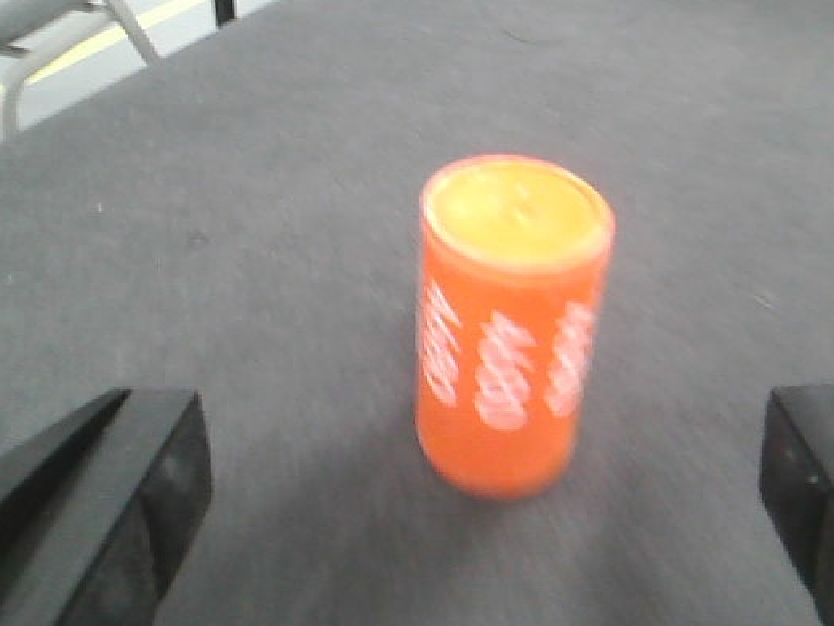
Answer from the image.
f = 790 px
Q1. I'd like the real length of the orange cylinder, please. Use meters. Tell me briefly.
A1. 0.089 m or so.

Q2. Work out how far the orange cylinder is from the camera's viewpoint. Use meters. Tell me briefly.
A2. The depth is 0.175 m.

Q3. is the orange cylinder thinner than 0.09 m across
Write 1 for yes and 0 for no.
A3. 1

